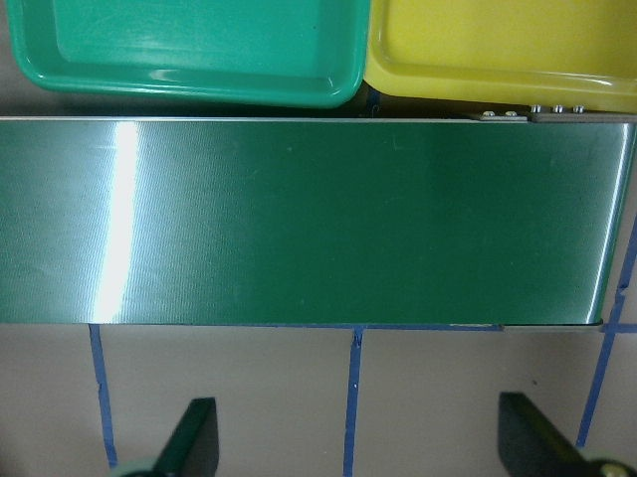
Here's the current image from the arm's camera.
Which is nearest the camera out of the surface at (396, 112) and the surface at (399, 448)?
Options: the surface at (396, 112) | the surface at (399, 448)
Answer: the surface at (396, 112)
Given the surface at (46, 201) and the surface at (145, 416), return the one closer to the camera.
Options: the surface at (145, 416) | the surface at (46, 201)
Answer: the surface at (46, 201)
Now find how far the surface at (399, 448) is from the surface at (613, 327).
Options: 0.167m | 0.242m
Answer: 0.242m
